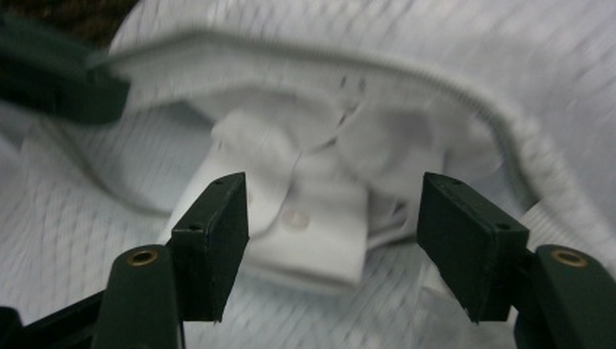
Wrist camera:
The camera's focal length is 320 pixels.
depth of the spot at pixel (246, 326)
1) 1290 mm
2) 594 mm
3) 273 mm
4) 126 mm
Answer: 4
how far is it the spot at pixel (199, 162) to the spot at pixel (22, 121)
1) 204 mm
2) 117 mm
3) 67 mm
Answer: 2
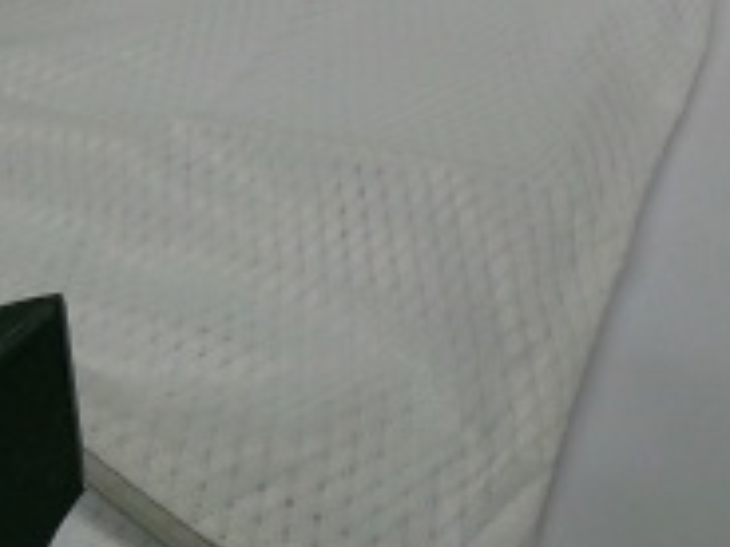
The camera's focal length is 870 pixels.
depth of the spot at pixel (148, 1)
1) 624 mm
2) 334 mm
3) 2182 mm
4) 1167 mm
Answer: 2
how far is it the spot at pixel (148, 1) to the spot at pixel (398, 105)
1) 188 mm
2) 77 mm
3) 120 mm
4) 49 mm
Answer: 3
